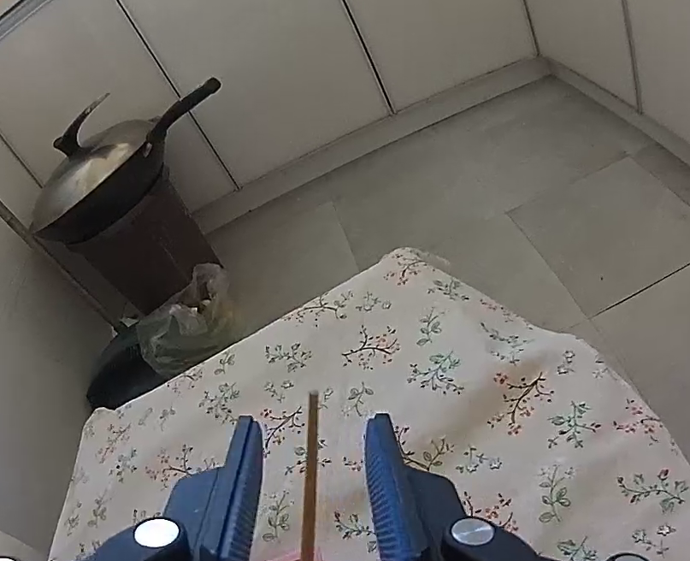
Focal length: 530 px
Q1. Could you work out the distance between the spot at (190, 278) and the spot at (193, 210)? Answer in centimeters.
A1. Approximately 26.4 cm.

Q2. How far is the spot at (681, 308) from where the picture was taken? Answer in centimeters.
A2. Approximately 66.5 cm.

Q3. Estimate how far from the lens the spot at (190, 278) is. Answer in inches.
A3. Approximately 40.4 in.

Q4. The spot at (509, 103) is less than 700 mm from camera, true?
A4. Nope.

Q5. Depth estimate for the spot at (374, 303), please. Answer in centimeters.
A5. Approximately 52.3 cm.

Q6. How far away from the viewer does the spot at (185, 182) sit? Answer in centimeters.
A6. Approximately 117.4 cm.

